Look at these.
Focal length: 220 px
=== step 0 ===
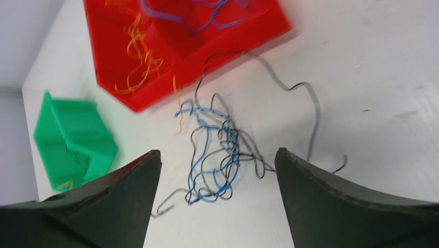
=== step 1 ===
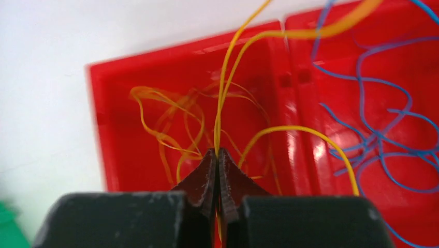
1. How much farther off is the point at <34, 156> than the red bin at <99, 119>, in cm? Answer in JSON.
{"result_cm": 9.9}
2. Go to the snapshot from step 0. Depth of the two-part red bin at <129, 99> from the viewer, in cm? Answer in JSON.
{"result_cm": 30.8}
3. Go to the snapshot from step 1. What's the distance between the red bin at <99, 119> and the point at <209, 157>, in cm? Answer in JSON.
{"result_cm": 7.5}
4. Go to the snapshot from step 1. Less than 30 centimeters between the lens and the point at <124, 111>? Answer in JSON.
{"result": true}
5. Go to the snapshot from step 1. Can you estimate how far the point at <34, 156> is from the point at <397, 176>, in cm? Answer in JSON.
{"result_cm": 34.8}
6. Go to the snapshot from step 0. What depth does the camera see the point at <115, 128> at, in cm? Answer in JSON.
{"result_cm": 41.5}
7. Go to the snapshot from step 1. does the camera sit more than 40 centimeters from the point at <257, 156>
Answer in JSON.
{"result": false}
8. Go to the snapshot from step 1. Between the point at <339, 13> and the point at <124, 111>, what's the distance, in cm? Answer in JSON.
{"result_cm": 14.5}
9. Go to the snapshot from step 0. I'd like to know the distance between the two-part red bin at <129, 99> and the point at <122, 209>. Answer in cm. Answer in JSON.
{"result_cm": 24.6}
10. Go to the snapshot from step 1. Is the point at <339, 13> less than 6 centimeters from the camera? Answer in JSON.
{"result": false}
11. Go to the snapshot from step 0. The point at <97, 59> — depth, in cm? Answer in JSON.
{"result_cm": 29.6}
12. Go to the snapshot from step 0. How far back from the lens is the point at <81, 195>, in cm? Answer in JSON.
{"result_cm": 7.4}
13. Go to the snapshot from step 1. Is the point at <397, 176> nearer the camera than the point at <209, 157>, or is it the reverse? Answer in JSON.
{"result": "point at <209, 157>"}
